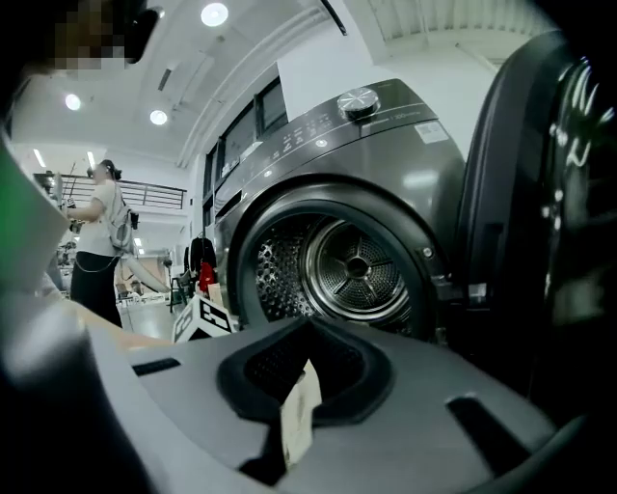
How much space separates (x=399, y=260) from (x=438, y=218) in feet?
0.22

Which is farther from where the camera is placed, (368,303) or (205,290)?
(205,290)

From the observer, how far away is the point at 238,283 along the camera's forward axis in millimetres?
355

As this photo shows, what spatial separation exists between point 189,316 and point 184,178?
6.21m

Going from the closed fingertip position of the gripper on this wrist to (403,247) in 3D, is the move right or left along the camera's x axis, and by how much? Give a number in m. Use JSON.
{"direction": "right", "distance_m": 0.123}

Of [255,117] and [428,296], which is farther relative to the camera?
[255,117]

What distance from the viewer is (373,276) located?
0.60 m

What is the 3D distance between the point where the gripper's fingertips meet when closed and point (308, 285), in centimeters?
63.5

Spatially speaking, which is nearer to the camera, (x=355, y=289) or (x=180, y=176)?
(x=355, y=289)

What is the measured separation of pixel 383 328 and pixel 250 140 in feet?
11.71

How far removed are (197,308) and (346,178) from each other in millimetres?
258

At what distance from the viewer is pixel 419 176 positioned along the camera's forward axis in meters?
0.14

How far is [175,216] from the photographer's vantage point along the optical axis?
11.922 feet

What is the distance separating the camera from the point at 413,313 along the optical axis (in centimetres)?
15.2

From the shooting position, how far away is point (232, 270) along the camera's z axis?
35.6cm

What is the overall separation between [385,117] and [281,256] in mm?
577

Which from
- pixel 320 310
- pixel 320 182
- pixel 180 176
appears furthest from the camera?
pixel 180 176

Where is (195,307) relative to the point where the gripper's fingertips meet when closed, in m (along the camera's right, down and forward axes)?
(-0.134, 0.026, 0.039)

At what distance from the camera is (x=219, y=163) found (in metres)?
3.25

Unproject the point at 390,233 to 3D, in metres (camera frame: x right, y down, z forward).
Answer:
(0.104, -0.013, 0.169)

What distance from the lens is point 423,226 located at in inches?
5.60

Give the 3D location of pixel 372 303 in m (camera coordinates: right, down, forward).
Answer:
(0.288, 0.268, 0.599)

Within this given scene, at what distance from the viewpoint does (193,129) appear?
114.29 inches

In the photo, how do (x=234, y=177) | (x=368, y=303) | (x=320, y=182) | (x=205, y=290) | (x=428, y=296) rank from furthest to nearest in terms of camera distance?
1. (x=205, y=290)
2. (x=368, y=303)
3. (x=234, y=177)
4. (x=320, y=182)
5. (x=428, y=296)

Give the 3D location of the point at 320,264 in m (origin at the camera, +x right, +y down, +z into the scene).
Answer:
(0.061, 0.107, 0.743)

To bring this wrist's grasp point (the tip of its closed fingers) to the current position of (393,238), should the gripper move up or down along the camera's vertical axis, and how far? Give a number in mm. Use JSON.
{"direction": "up", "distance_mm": 60}

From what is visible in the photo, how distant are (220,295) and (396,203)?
4.211ft
